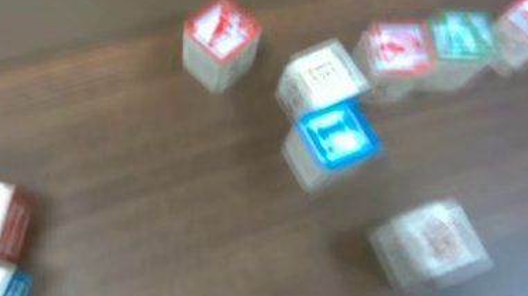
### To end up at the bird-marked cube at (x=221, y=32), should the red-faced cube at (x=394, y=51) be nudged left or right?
left

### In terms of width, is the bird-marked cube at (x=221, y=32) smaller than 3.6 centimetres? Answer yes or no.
No.

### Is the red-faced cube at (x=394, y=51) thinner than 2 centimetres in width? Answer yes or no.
No.

